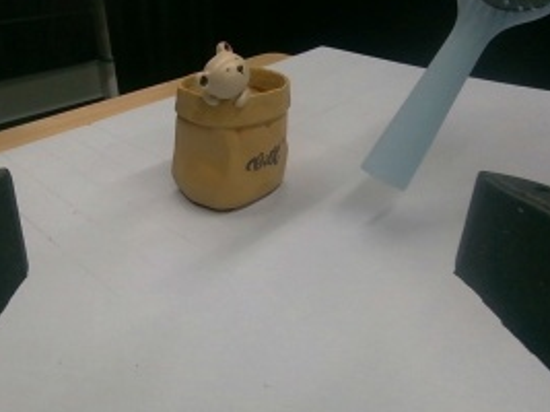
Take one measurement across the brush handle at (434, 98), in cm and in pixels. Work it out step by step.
True size ≈ 2.3 cm
Opposite edges: (417, 87), (450, 108)
Size in the image = √((450 - 417)² + (108 - 87)²) = 39 px
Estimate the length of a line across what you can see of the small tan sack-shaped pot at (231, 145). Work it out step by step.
True size ≈ 7.4 cm
Opposite edges: (175, 136), (284, 140)
Size in the image = √((284 - 175)² + (140 - 136)²) = 109 px
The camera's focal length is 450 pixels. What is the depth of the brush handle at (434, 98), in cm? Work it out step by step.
Distance = focal length × true size / size in the image = 450 × 2.3 / 39 = 26.5 cm
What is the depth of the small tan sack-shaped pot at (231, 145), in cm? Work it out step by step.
Distance = focal length × true size / size in the image = 450 × 7.4 / 109 = 30.6 cm
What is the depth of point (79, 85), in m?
1.825
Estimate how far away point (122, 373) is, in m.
0.198
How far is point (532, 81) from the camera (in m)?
0.657
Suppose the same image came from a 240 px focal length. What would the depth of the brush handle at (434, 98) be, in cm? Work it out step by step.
Distance = focal length × true size / size in the image = 240 × 2.3 / 39 = 14.2 cm
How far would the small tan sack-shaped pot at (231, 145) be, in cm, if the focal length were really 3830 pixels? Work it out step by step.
Distance = focal length × true size / size in the image = 3830 × 7.4 / 109 = 260.0 cm
